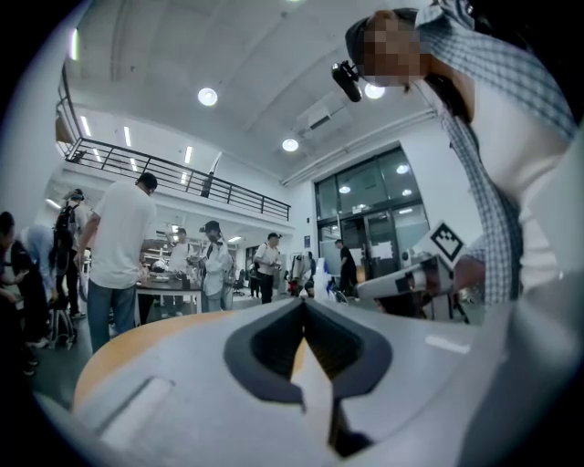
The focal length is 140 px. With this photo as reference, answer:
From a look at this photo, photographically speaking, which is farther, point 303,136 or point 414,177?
point 303,136

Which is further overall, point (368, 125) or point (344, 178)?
point (344, 178)

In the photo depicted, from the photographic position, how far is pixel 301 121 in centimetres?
293.9

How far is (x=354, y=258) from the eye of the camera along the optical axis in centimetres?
346.4

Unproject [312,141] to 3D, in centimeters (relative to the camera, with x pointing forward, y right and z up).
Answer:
(353.0, 54.9, 263.4)

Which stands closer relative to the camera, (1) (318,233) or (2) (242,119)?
(2) (242,119)

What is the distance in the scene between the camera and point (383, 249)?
9.813ft

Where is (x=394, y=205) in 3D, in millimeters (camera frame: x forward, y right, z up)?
(2851, 2435, 657)

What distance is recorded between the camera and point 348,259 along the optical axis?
3384 mm

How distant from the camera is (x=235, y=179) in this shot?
3.703m

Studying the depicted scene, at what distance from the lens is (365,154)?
319.1cm

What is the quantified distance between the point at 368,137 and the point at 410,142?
1.060 metres

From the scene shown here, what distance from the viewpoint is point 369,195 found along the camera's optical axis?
3.356 m

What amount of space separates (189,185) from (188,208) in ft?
2.174

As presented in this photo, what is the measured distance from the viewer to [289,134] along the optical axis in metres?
3.351

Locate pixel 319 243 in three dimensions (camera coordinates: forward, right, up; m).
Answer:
(4.181, 0.812, -0.343)

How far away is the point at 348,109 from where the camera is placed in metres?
2.616

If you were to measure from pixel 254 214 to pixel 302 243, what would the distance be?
172.0 cm

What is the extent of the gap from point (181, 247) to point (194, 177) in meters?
1.920

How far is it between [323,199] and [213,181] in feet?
10.794

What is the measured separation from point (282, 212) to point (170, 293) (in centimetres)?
387.8
